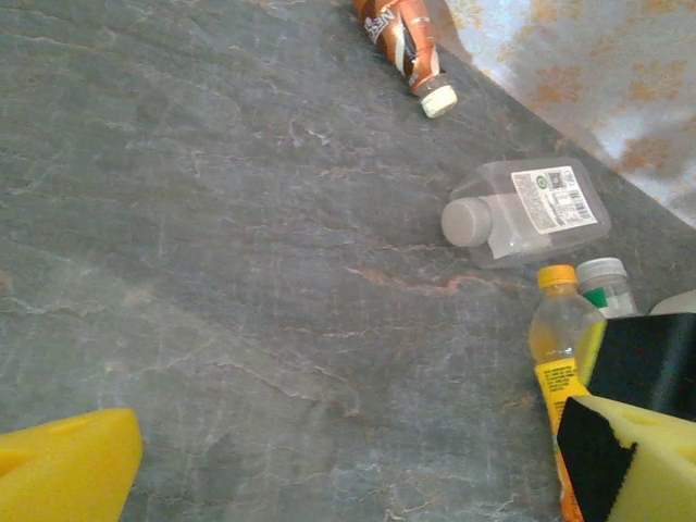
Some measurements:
Seen from the camera, pixel (539,359) lies at a depth of three hundred forty-four millimetres.
How much farther pixel (357,89) is than pixel (57,37) from the camera: one hundred three millimetres.
Pixel (459,291) is more remote from the camera than pixel (109,281) by one hundred eight millimetres.
In camera coordinates, pixel (655,203) has a depth of five hundred fifty-three millimetres.
From the viewpoint of this photo, pixel (678,175) is five hundred twenty-one millimetres away.
